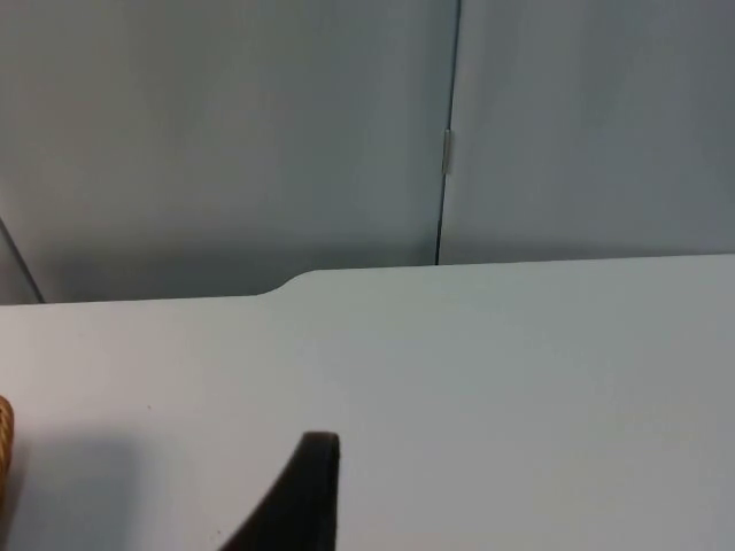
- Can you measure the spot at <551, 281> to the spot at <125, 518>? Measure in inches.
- 16.3in
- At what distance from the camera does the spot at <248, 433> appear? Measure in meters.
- 0.548m
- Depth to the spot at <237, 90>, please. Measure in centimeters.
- 55.2cm
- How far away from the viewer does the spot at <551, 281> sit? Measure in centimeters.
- 65.6cm
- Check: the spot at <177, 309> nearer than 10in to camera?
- no
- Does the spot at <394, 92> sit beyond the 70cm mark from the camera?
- no
